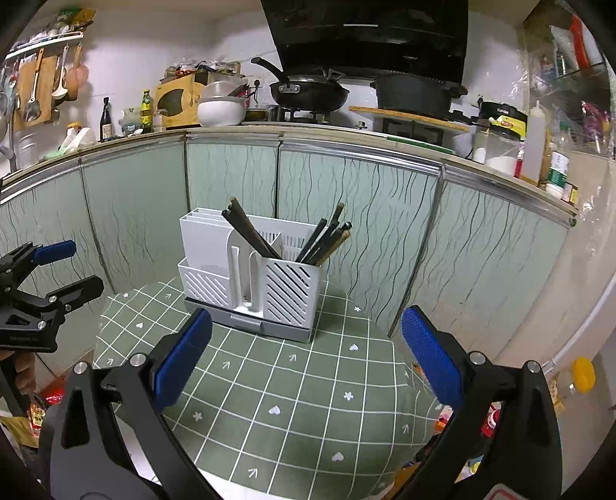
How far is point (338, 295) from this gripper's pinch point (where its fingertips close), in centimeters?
38.5

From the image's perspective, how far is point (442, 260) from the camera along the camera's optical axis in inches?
21.30

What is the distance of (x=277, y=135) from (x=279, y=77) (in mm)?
251

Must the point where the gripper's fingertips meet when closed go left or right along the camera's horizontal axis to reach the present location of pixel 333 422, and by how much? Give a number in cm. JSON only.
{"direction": "right", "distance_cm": 3.7}

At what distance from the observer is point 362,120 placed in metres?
1.020

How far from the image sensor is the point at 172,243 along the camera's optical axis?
0.906 m

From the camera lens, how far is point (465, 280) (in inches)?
20.78

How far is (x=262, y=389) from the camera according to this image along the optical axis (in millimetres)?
294

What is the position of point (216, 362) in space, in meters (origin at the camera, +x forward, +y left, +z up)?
(0.324, 0.140, -0.185)

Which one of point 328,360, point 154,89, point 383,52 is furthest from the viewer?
point 154,89

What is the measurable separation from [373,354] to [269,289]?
0.212 metres

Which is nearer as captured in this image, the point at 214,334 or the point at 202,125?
the point at 214,334

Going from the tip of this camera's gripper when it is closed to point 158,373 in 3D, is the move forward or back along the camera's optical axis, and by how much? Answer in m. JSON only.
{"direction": "back", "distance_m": 0.069}

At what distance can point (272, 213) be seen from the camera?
74.7 cm

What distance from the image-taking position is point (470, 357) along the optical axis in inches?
2.54

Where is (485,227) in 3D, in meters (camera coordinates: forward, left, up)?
(0.457, -0.441, 0.046)

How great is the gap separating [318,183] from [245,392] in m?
0.535

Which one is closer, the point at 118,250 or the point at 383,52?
the point at 118,250

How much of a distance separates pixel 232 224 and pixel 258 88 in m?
1.286

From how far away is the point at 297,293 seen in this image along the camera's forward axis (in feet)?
1.089

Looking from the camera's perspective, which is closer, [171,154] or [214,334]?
[214,334]

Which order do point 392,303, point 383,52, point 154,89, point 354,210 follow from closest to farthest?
point 354,210
point 392,303
point 383,52
point 154,89

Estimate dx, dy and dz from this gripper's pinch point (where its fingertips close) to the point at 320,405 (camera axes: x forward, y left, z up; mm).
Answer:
(150, -21, -189)

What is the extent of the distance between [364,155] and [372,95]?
66.1 centimetres

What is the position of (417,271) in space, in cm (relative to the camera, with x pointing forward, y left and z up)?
(58.9, -30.3, -7.0)

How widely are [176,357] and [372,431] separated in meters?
0.303

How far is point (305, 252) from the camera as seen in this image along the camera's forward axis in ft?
0.947
